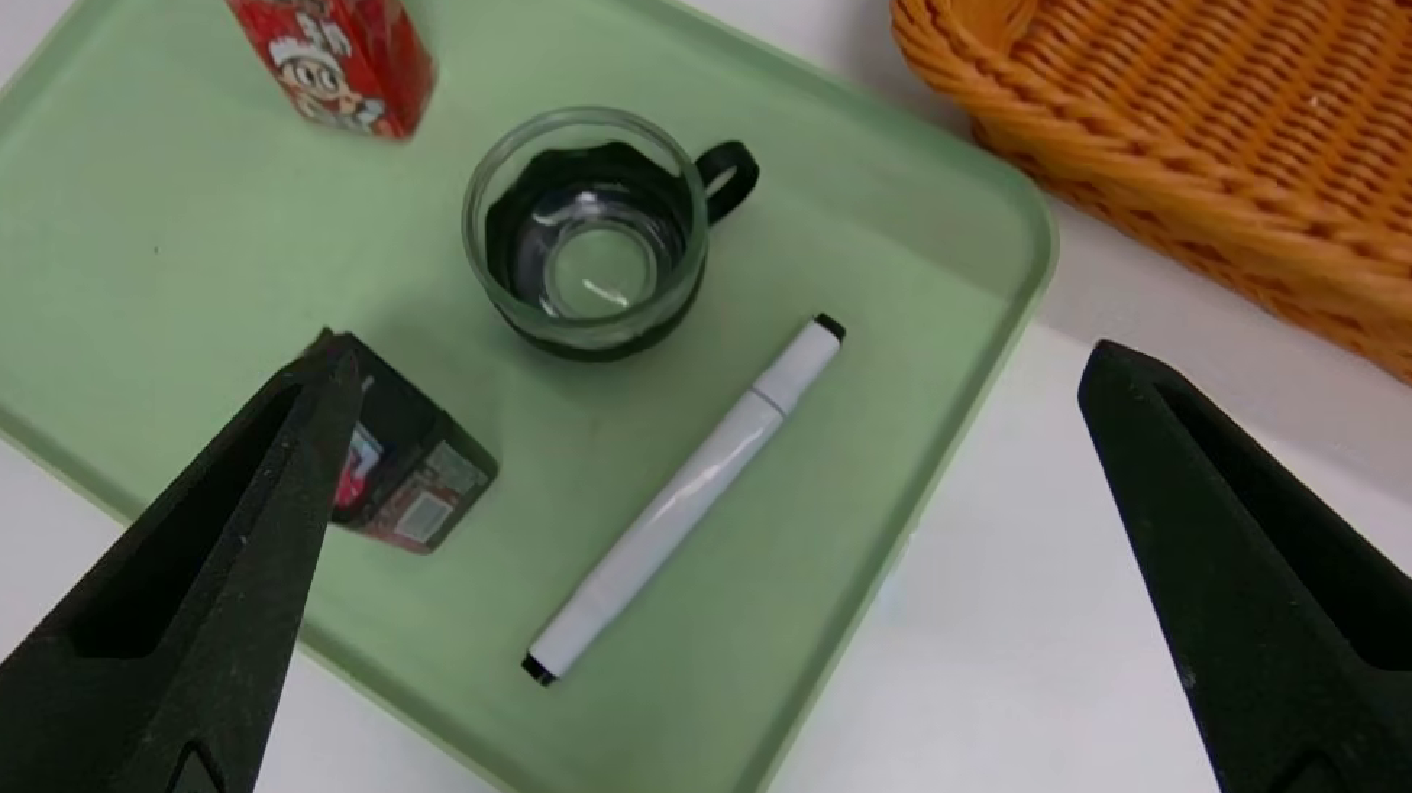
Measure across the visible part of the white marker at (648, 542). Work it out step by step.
Actual size ~ 15.3 cm
Edges: (533, 677), (836, 323)
Apparent size = sqrt((836 - 533)**2 + (677 - 323)**2) = 466 px
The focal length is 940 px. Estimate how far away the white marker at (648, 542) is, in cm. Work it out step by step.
Distance = focal length * actual size / apparent size = 940 * 15.3 / 466 = 30.9 cm
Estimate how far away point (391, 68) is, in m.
0.329
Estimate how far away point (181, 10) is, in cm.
38.2
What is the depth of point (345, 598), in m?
0.318
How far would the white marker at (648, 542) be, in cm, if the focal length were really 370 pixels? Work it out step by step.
Distance = focal length * actual size / apparent size = 370 * 15.3 / 466 = 12.1 cm
